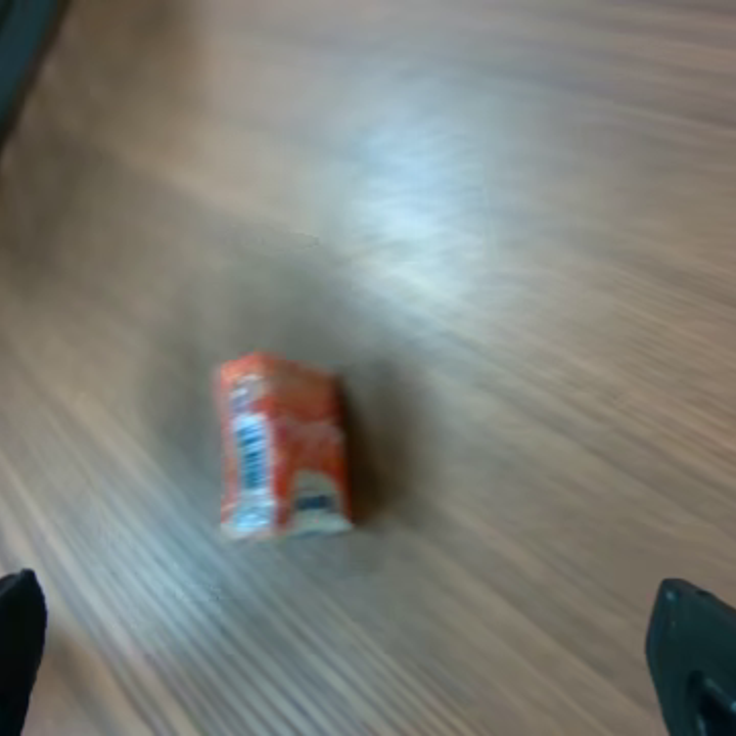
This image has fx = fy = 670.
From the tips of the fingers, how far forward along the approach axis is the red packet at 285,461? Answer in a sentence.

Looking down the gripper's axis, the fingertips are behind the red packet at 285,461 by 0.150 m.

Which side of the fingers is the red packet at 285,461 on, and how far over? Answer in a sentence.

To line the gripper up with the red packet at 285,461, it needs to move 0.025 m to the left.

